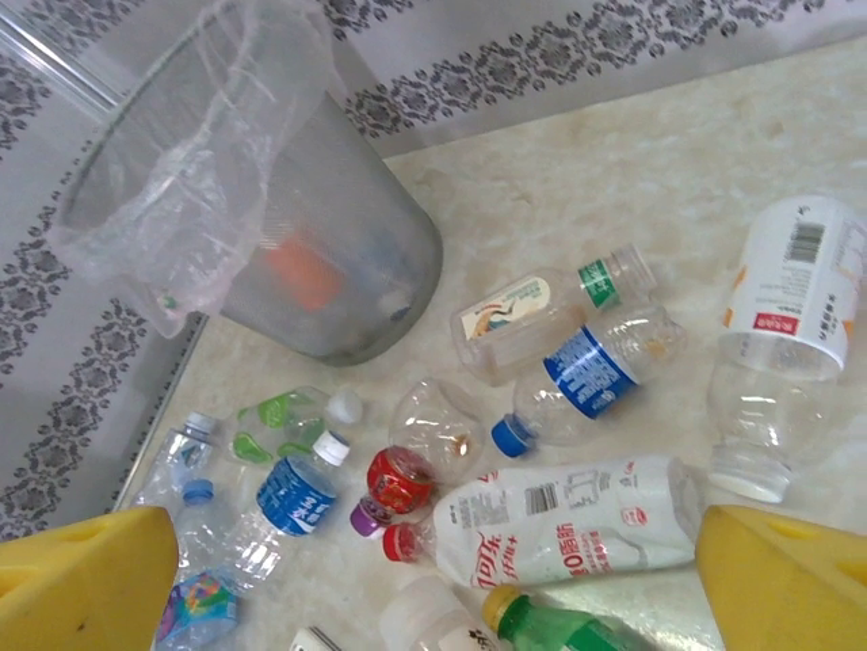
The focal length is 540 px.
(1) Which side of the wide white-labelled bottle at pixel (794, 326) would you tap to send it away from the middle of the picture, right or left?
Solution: Left.
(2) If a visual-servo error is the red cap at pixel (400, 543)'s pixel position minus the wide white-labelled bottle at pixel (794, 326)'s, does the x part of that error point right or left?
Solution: Left.
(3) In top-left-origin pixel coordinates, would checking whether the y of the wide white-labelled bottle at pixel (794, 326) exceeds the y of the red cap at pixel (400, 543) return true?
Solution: No.
